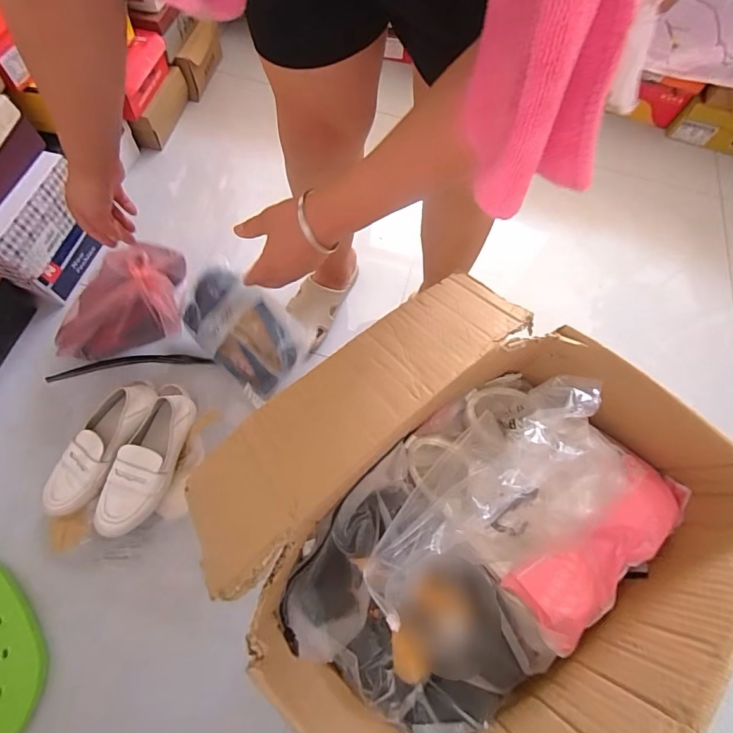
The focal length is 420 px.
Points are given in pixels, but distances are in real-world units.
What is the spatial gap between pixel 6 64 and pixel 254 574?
0.932 m

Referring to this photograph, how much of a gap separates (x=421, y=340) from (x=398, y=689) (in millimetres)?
389

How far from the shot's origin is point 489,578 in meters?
0.517

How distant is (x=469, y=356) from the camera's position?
0.428m

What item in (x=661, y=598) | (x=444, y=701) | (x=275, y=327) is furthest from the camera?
(x=275, y=327)

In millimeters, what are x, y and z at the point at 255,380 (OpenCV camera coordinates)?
(-222, 22, 834)

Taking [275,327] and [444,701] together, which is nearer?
[444,701]

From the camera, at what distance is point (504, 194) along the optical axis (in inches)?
7.02

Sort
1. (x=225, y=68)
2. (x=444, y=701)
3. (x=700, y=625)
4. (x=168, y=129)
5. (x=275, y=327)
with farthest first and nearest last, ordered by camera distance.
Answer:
(x=225, y=68) > (x=168, y=129) > (x=275, y=327) > (x=444, y=701) > (x=700, y=625)

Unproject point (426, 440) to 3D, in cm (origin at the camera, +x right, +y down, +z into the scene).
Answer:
(7.3, 8.8, 54.3)

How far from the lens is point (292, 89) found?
480 millimetres

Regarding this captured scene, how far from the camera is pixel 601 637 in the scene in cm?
49.7

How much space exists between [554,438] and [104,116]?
566mm

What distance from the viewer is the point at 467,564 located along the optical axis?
0.522 meters

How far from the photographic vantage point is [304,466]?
0.392 meters

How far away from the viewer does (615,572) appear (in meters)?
0.502

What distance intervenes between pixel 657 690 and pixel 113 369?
889mm

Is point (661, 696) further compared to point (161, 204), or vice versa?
point (161, 204)

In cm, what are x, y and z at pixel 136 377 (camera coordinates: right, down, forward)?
(-46.7, 1.7, 84.5)

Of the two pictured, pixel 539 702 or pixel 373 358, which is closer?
pixel 373 358

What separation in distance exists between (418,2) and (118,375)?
787mm

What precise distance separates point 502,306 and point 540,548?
272 millimetres

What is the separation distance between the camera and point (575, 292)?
219.0cm
